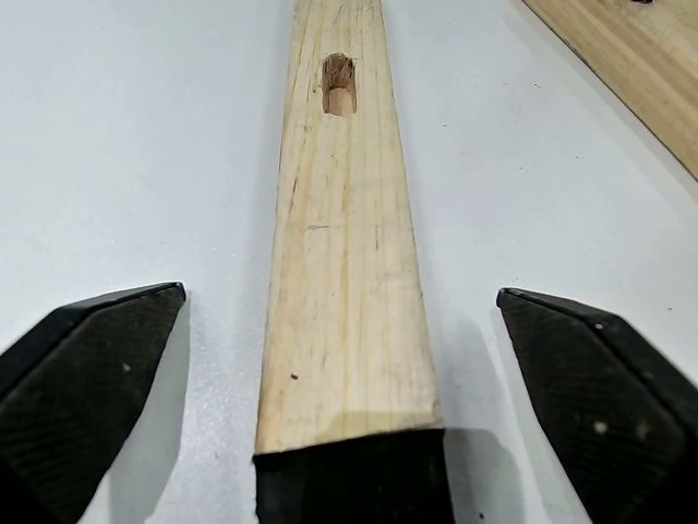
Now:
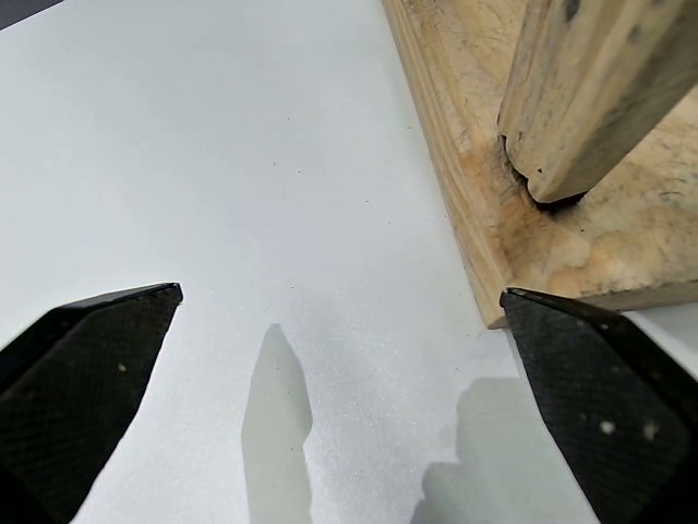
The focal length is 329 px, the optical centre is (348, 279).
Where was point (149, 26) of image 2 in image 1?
out of view
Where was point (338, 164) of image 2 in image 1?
[428, 73]
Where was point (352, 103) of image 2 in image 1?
[458, 30]
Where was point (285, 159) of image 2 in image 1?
hidden
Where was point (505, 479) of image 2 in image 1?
[523, 424]
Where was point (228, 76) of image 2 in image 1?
out of view
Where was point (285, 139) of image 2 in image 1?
hidden
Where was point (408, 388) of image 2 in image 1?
[442, 301]
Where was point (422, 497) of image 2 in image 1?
[428, 410]
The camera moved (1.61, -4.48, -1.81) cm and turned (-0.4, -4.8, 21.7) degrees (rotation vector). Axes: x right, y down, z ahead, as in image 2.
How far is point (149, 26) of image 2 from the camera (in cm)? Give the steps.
Match in image 1: out of view, so can't triangulate
Depth ~ 24.2 cm
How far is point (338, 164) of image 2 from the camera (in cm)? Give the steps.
Match in image 1: (428, 73)
Lens distortion: small
With the camera's turn undone = (428, 73) rotated by (0.4, 4.8, -21.7) degrees = (373, 46)
Shift in y = 46 - 164 = -118 px
Pixels from centre = 46 - 279 = -233 px
Depth = (focal length * move down - pixels from centre * move ahead) / shift = (329 * (-4.48) - (-233) * (-1.81)) / (-118) = (-1473.92 - 421.73) / (-118) = -1895.65 / (-118) = 16.1 cm
